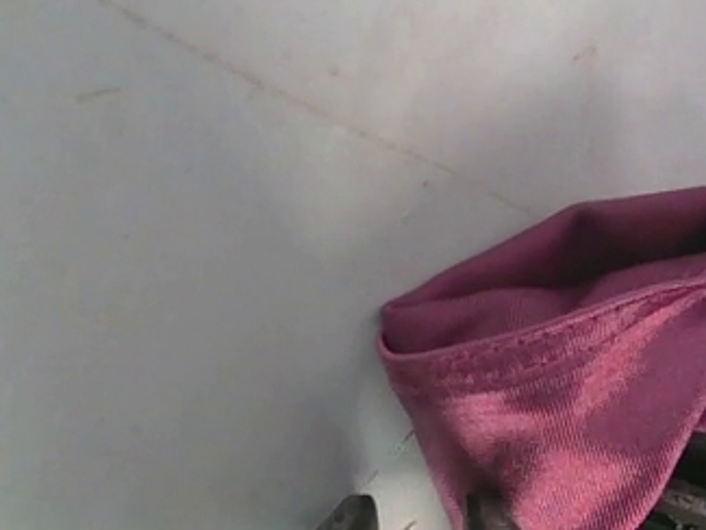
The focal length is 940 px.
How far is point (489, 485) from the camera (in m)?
0.145
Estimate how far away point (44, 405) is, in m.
0.114
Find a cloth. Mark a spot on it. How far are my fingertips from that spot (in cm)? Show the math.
Where the fingertips would meet: at (403, 515), depth ≈ 14.9 cm
Cloth: at (596, 344), depth ≈ 14.2 cm
Forward = object depth - fingertip depth = 14.2 - 14.9 = -0.7 cm
Right of the fingertips ≈ 2.9 cm
Down from the fingertips ≈ -2.7 cm
Distance = √(forward² + right² + down²) = √((-0.7)² + 2.9² + (-2.7)²) = 4.0 cm
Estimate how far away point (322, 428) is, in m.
0.143
